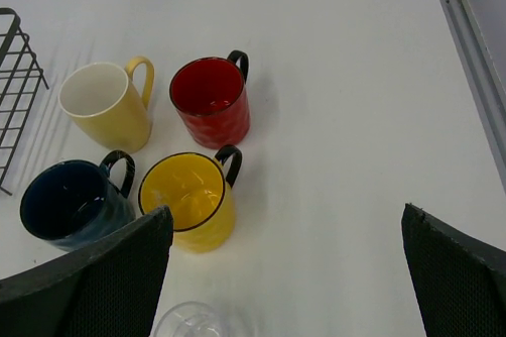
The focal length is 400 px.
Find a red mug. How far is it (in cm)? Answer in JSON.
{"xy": [209, 101], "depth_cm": 52.5}
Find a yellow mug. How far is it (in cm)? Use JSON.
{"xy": [100, 97], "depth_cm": 48.0}
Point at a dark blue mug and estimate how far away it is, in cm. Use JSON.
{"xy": [73, 205], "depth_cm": 44.7}
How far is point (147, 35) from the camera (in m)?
0.628
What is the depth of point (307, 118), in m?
0.535
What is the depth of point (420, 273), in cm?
12.5
